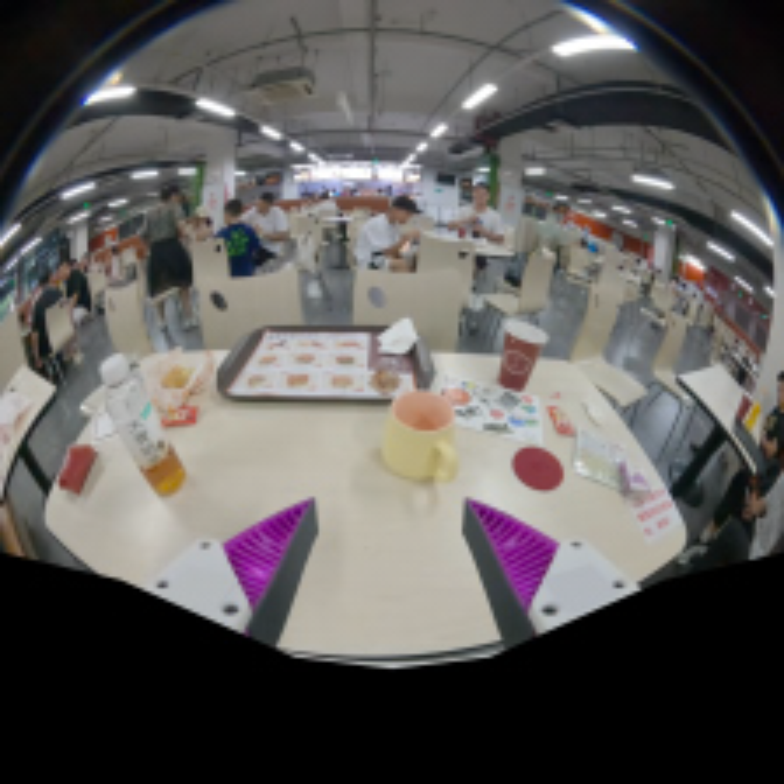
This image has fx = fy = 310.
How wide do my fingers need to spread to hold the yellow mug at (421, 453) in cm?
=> 8.3
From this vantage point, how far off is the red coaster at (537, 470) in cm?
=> 41.9
